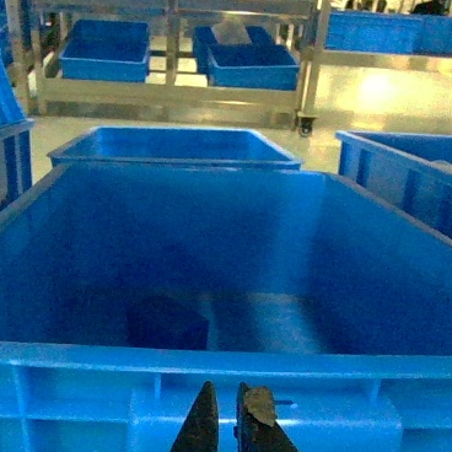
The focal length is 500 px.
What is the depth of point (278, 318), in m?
0.57
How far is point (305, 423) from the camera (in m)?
0.18
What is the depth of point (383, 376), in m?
0.18
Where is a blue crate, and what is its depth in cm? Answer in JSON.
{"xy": [165, 146], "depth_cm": 98.4}
